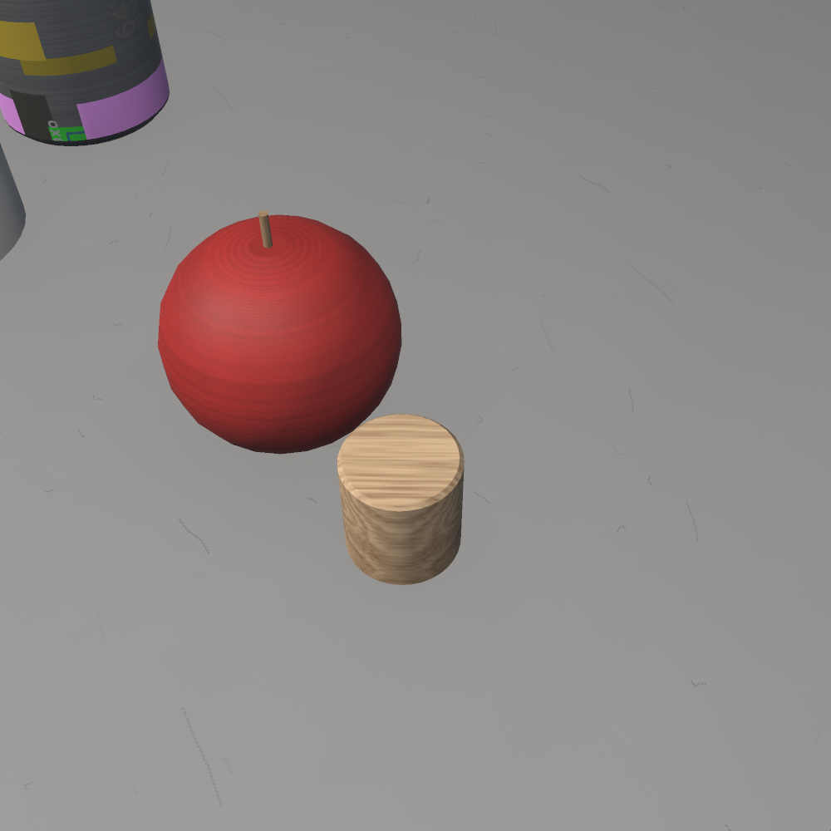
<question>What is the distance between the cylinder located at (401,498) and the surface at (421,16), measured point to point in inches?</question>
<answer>13.7</answer>
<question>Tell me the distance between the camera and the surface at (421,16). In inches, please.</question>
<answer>19.4</answer>
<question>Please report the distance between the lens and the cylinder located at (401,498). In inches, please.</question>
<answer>9.1</answer>
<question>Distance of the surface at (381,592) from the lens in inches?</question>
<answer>10.0</answer>
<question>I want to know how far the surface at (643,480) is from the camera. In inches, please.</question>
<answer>11.0</answer>
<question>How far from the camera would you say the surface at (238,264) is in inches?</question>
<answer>9.8</answer>
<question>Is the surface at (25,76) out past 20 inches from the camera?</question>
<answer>No.</answer>
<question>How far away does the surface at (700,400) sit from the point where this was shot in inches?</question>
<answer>11.9</answer>
